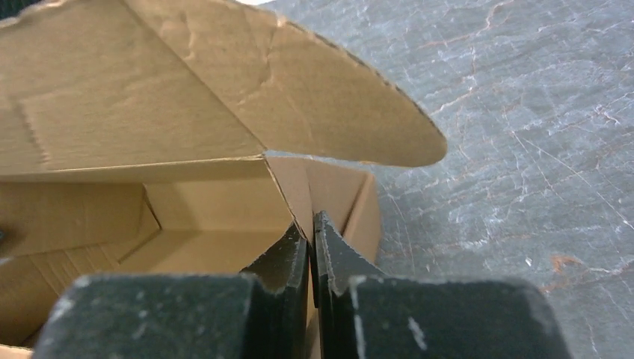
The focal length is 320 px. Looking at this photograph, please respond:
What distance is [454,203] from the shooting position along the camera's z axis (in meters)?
0.281

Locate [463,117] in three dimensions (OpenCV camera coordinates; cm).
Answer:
(14.7, -6.3, 31.8)

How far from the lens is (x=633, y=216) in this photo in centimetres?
23.4

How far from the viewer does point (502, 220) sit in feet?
0.858

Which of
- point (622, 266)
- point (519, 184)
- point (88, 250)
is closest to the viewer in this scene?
point (622, 266)

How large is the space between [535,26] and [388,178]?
23.3cm

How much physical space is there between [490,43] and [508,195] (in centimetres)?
18.4

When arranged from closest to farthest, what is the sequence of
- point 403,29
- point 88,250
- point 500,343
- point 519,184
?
point 500,343, point 519,184, point 88,250, point 403,29

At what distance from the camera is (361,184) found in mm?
226

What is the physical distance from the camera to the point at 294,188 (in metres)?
0.124

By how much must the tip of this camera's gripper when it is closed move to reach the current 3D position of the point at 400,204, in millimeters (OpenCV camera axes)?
(80, 5, 147)

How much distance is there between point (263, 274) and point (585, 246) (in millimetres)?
263

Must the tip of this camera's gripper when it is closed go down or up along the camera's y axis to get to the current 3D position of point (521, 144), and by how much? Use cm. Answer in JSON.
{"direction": "up", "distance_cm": 4.9}

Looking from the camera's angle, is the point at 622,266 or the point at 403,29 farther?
the point at 403,29

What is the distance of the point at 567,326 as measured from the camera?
216mm

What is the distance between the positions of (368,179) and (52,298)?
291 millimetres

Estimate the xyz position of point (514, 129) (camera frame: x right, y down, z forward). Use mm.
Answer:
(183, -47, 295)

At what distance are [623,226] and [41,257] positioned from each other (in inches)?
17.81

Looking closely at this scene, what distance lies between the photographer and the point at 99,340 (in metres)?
0.030

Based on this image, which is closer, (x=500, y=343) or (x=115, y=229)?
(x=500, y=343)

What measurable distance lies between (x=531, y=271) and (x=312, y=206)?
0.639 feet

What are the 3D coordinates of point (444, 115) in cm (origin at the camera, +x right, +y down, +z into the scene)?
(13.1, -6.6, 32.6)

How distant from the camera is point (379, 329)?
3.1 centimetres

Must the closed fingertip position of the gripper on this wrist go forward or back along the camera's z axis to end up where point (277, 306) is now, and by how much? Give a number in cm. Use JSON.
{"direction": "back", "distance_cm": 10.4}

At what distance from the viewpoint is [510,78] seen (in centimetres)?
32.2

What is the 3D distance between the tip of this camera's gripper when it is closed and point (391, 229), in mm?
157
